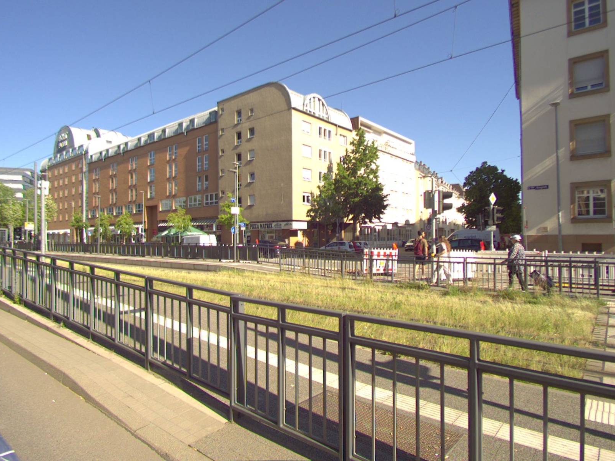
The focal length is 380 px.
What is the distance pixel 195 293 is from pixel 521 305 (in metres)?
7.68

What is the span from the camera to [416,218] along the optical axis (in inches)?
2844

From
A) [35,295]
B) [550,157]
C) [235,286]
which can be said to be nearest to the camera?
[35,295]

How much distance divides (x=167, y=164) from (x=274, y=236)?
82.0 feet

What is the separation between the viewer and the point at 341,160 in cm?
5127

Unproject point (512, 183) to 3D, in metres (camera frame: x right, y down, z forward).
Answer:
(26.81, -6.00, 52.56)

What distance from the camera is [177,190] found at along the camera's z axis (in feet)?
190

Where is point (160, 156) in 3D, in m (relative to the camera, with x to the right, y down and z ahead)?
(-24.16, -11.82, 61.04)

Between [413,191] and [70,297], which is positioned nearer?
[70,297]

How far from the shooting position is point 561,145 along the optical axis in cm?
2103

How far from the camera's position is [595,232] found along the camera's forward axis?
20169 mm

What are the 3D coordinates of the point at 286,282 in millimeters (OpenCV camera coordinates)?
(-748, 1721, 13007)

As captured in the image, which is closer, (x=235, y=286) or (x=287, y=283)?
(x=235, y=286)

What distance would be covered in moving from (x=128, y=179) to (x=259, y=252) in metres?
58.5

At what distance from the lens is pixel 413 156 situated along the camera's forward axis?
7149cm

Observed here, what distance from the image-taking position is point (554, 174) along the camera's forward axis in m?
21.2

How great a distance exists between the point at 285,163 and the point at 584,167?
2859cm

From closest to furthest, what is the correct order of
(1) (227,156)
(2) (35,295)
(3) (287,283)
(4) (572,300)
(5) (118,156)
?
(2) (35,295) → (4) (572,300) → (3) (287,283) → (1) (227,156) → (5) (118,156)

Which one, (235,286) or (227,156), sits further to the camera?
(227,156)

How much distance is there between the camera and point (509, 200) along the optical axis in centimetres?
5199

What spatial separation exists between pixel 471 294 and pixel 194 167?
1987 inches

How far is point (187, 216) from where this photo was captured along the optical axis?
56.1 meters

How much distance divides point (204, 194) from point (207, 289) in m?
44.0
